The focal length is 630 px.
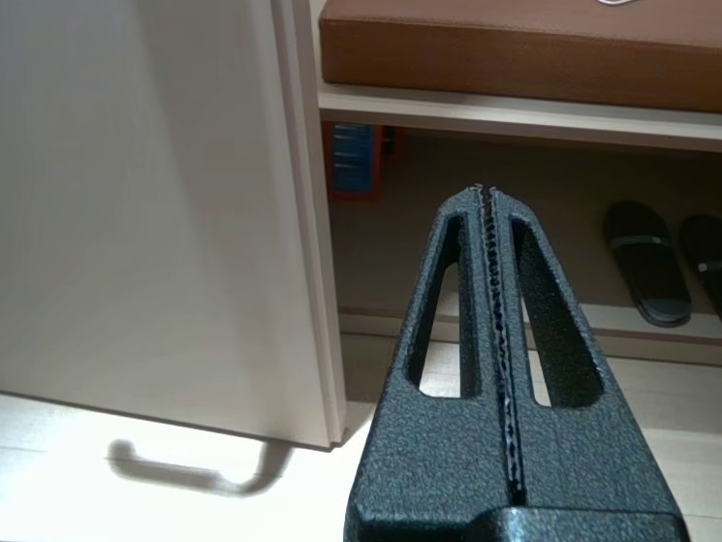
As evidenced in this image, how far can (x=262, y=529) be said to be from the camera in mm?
839

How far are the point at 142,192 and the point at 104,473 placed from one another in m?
0.465

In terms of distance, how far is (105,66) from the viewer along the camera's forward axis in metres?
0.538

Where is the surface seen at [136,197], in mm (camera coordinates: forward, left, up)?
(640, 221, 74)

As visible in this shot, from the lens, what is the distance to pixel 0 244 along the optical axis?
2.437ft

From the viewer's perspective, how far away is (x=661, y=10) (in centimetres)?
71.4

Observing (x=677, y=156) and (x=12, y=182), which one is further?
(x=677, y=156)

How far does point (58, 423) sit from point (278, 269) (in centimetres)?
50.7

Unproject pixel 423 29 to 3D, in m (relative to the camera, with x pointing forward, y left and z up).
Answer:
(0.714, -0.071, 0.282)

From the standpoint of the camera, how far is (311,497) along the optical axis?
0.865m

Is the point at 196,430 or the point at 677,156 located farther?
the point at 677,156

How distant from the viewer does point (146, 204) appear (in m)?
0.643

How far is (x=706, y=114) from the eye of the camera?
0.709 meters

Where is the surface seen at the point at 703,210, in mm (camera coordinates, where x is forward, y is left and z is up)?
(1100, -631, 111)

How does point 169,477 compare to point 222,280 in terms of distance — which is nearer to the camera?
point 222,280

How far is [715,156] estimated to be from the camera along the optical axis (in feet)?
3.754

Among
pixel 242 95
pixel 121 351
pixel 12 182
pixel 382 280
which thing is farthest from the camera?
pixel 382 280

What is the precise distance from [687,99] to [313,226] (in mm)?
470

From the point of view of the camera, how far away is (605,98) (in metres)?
0.726

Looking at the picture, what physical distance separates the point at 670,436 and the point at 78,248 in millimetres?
827

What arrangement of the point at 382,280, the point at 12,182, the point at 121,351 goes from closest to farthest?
the point at 12,182 → the point at 121,351 → the point at 382,280

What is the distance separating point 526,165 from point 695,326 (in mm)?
450

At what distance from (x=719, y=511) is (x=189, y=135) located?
81.2 centimetres
